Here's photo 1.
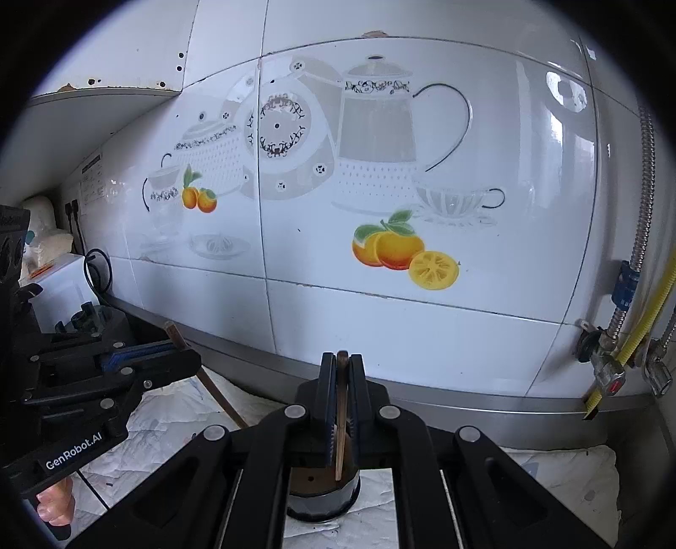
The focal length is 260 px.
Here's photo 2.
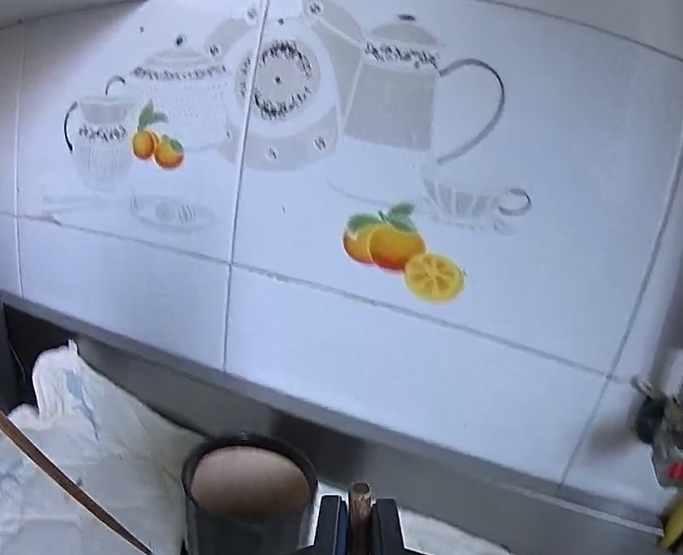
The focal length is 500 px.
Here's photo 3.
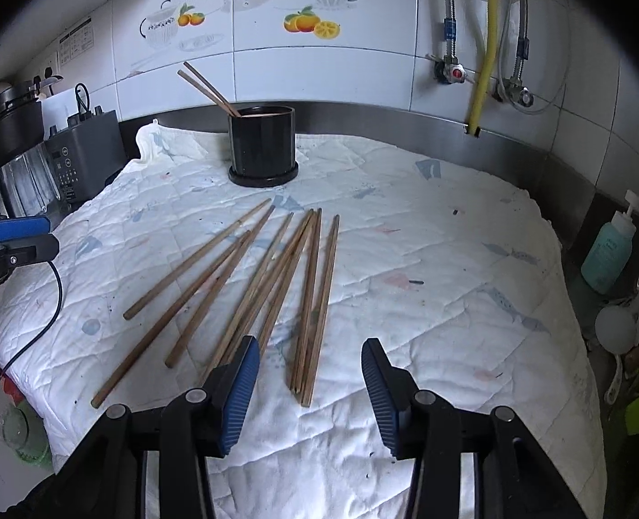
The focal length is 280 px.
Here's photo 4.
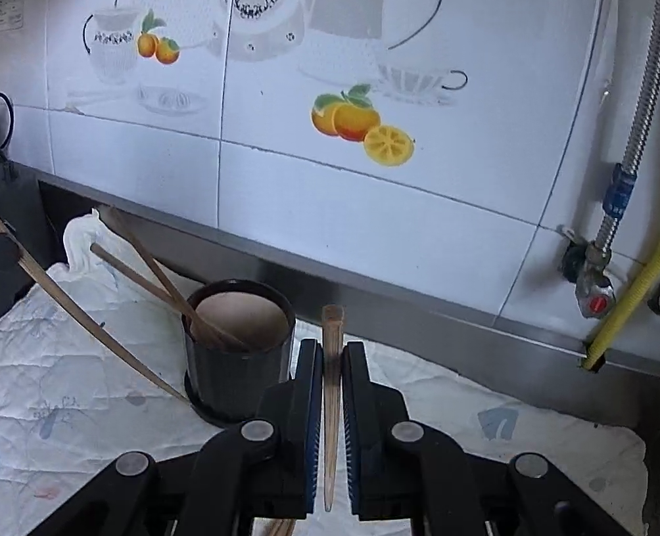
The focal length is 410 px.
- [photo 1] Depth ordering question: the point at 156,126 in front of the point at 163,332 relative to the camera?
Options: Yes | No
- Yes
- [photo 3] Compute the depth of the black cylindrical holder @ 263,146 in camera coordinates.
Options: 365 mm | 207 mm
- 365 mm
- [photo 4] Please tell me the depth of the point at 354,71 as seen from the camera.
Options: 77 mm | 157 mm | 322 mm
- 322 mm
